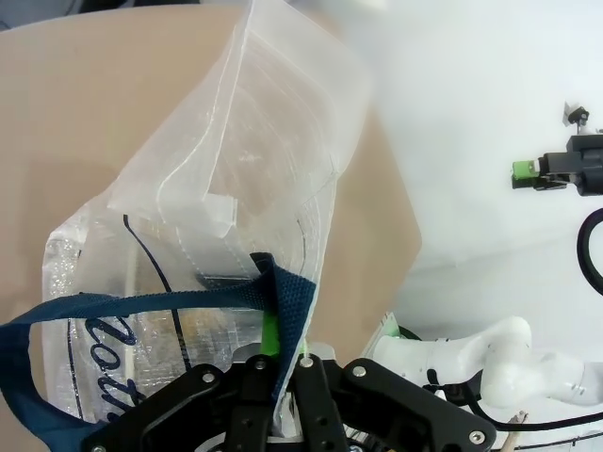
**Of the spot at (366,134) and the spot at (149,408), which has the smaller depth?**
The spot at (149,408)

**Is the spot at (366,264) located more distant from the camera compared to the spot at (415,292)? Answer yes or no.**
No

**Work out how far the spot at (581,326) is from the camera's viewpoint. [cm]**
Approximately 88.2 centimeters

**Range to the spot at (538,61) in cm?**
Approximately 72.5 centimeters

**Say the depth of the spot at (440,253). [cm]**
Approximately 120.5 centimeters

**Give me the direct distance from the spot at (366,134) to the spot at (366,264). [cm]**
Approximately 27.5 centimeters

